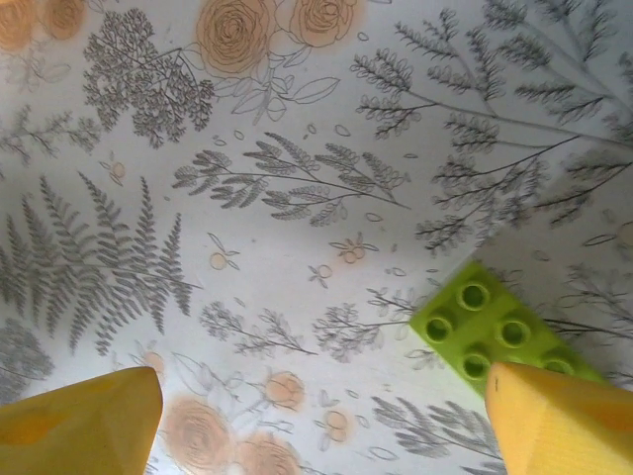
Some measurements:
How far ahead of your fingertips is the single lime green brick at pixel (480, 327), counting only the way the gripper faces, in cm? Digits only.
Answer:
4.1
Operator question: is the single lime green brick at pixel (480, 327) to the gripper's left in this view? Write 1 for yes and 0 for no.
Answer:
0
